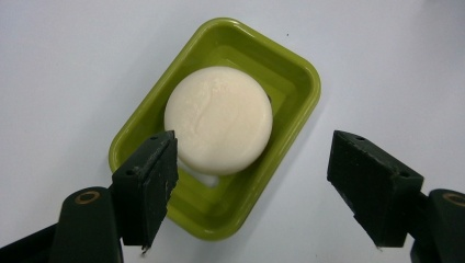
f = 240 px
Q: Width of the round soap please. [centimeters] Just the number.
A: 6.2
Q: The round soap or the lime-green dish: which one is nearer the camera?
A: round soap
